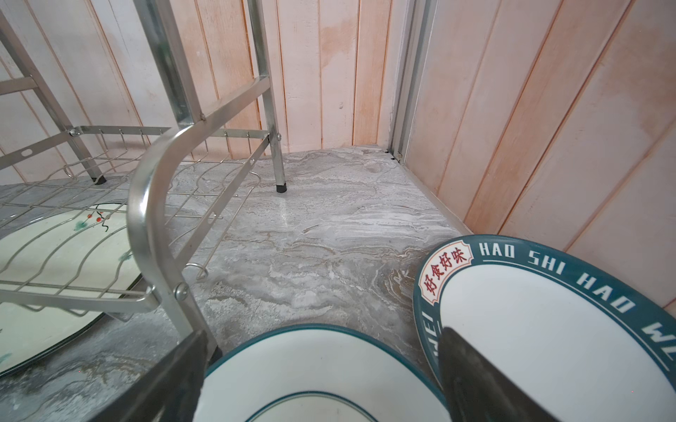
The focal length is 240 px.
Q1. To centre the white plate near (41, 328) in the next shot, should the wrist yaw left or right?
A1. left

Q2. After mirroring the image left-to-right, is the white plate near (41, 328) on the right or left side?
A2. right

